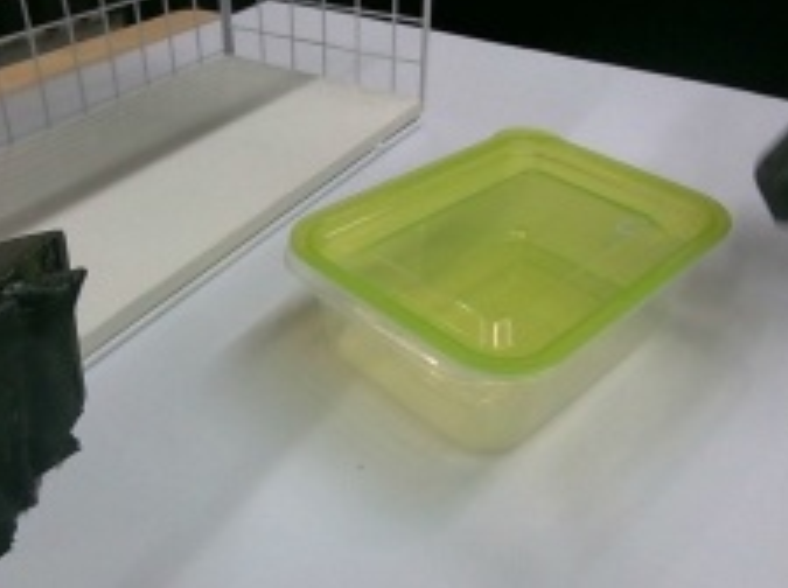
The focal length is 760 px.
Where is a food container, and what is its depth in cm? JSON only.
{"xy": [485, 271], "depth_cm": 34.2}
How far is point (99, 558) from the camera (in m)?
0.215
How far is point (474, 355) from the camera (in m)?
0.223
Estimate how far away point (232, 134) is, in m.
0.427
